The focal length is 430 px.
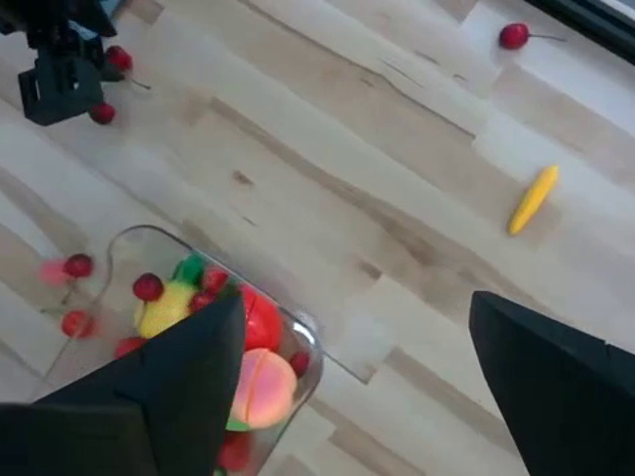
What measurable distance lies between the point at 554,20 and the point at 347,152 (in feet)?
0.712

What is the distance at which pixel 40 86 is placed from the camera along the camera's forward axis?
1.018ft

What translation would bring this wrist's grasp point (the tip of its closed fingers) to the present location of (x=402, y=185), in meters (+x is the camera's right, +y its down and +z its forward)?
(0.062, -0.065, 0.272)

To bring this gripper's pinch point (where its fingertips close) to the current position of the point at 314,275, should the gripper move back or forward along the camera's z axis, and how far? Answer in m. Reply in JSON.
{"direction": "forward", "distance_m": 0.276}

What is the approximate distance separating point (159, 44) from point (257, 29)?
9.7 centimetres

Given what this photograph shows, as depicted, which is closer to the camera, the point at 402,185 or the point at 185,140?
the point at 402,185

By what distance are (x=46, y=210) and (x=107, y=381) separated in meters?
0.430

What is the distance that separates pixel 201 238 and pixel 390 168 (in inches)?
7.20

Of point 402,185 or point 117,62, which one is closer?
point 402,185

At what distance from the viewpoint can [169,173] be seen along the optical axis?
1.339 feet

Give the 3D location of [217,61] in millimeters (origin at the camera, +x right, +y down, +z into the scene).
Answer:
(-94, -167, 411)

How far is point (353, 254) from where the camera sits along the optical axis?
382mm

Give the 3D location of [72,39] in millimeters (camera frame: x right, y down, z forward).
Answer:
(-182, -148, 322)

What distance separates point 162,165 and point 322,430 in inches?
11.05

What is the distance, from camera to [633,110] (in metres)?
0.360

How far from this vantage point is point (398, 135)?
38.4 centimetres

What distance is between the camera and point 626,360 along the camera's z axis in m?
0.070

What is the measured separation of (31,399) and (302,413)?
25.6 centimetres

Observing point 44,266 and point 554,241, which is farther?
point 44,266

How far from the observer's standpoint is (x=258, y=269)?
0.391 m

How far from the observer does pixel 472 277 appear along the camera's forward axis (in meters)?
0.368

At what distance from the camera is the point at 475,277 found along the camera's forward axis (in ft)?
1.205

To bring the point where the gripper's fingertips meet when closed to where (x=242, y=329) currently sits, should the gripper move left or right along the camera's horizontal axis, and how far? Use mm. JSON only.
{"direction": "left", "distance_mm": 31}

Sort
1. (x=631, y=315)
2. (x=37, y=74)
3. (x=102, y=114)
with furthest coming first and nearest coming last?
1. (x=102, y=114)
2. (x=631, y=315)
3. (x=37, y=74)

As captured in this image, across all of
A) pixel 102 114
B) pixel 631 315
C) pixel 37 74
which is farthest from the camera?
pixel 102 114

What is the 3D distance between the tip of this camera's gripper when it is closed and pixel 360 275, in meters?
0.272

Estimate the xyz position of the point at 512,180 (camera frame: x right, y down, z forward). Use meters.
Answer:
(0.169, -0.050, 0.369)
